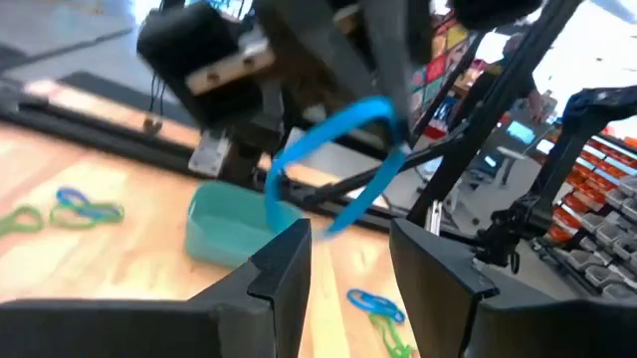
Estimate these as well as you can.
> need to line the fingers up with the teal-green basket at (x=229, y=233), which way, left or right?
left
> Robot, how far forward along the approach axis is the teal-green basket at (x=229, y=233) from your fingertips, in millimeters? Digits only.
315
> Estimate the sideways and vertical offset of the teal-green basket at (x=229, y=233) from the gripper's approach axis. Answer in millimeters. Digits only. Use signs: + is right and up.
[-144, -173]
